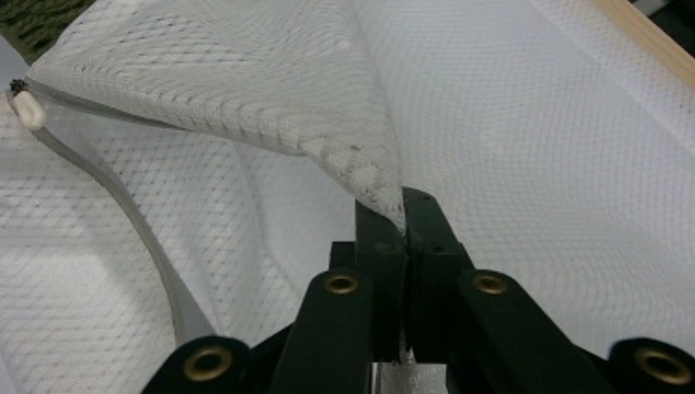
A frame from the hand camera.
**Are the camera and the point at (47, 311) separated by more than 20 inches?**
no

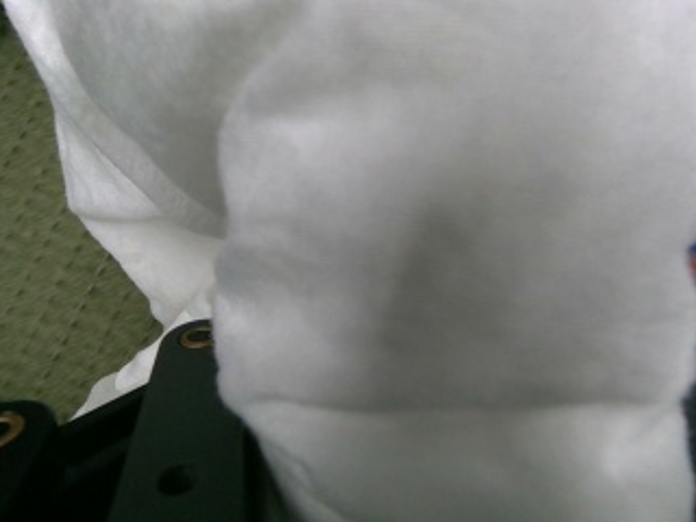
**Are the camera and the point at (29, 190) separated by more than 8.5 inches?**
yes

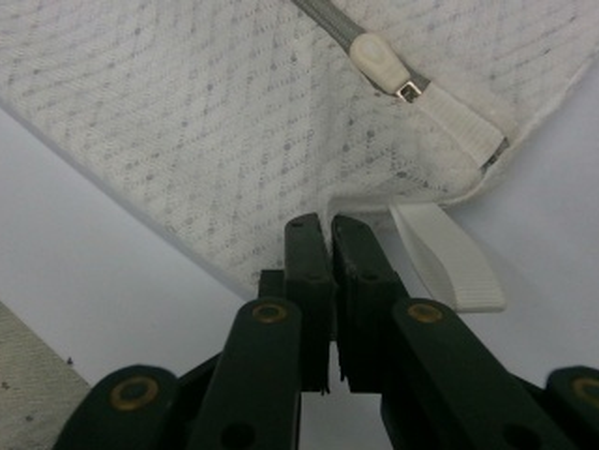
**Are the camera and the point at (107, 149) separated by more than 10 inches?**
no

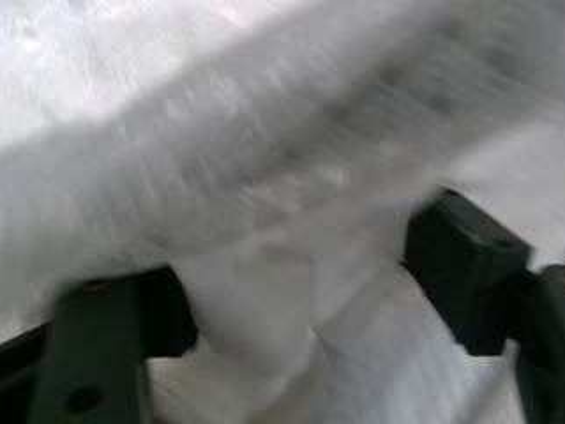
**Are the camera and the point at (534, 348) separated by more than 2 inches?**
yes

